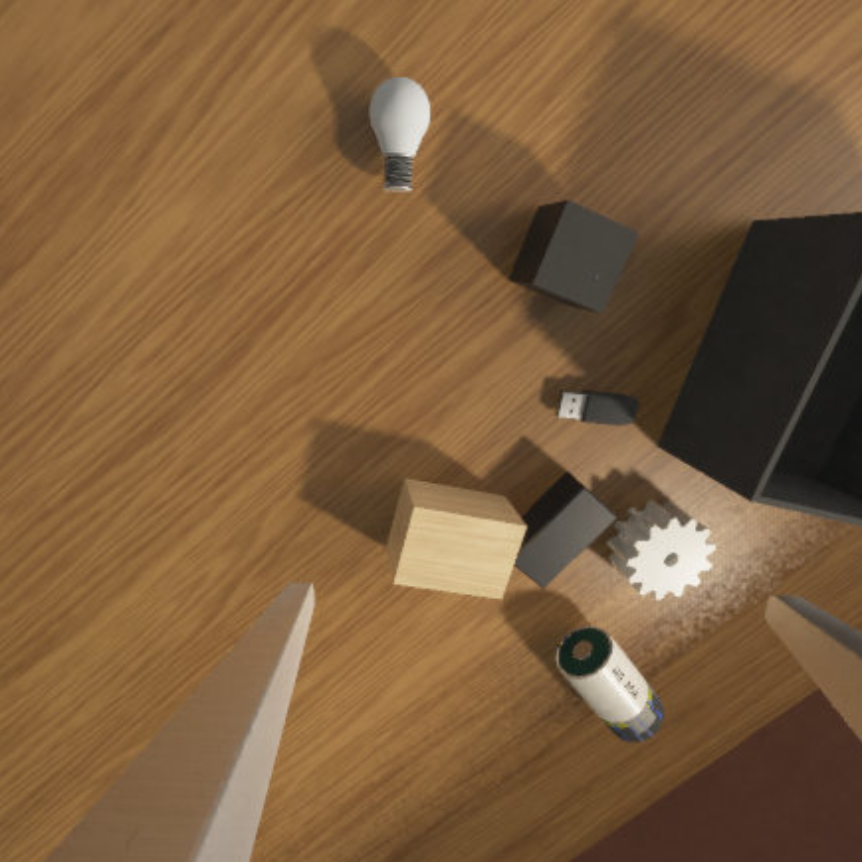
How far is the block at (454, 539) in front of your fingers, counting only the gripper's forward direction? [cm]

11.0 centimetres or so.

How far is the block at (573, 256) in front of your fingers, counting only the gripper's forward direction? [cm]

11.6 centimetres or so.

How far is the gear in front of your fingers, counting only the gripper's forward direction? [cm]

13.8 centimetres or so.

